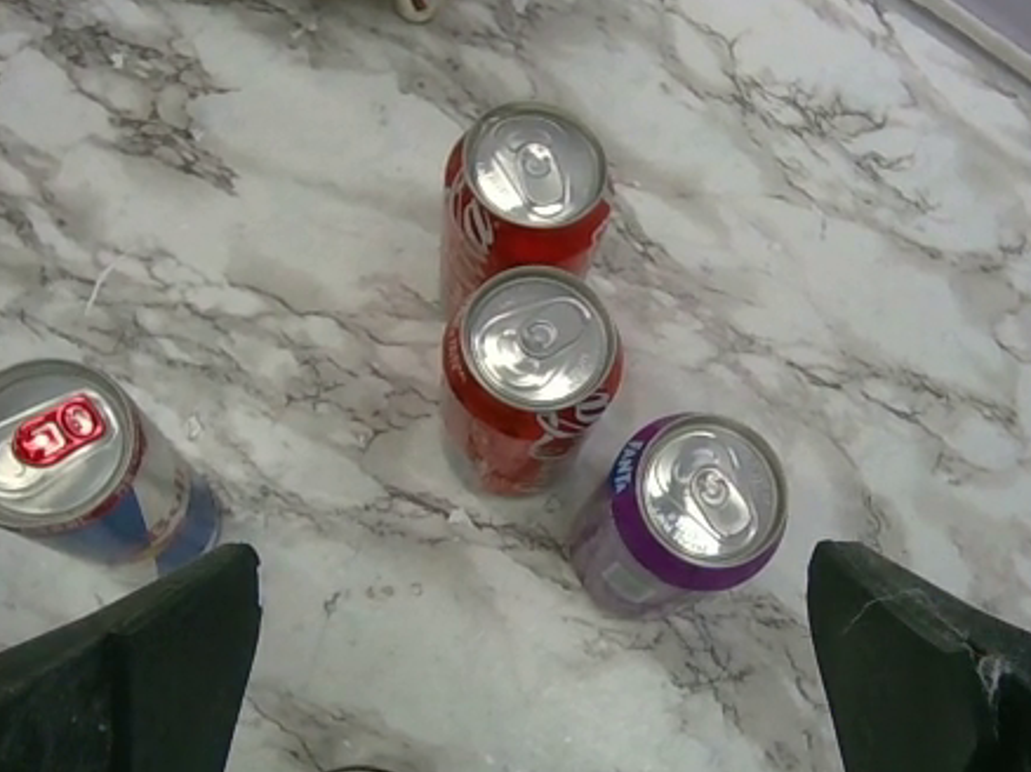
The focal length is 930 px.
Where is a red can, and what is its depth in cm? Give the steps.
Pixel: (533, 356)
Opposite edges: (446, 380), (620, 380)
Size in pixels = 620 - 446 = 174 px
Physical size ≈ 6.1 cm
Distance = focal length · physical size / size in pixels = 930 · 6.1 / 174 = 32.6 cm
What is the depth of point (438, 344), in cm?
43.7
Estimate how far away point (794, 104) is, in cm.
51.0
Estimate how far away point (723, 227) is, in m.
0.481
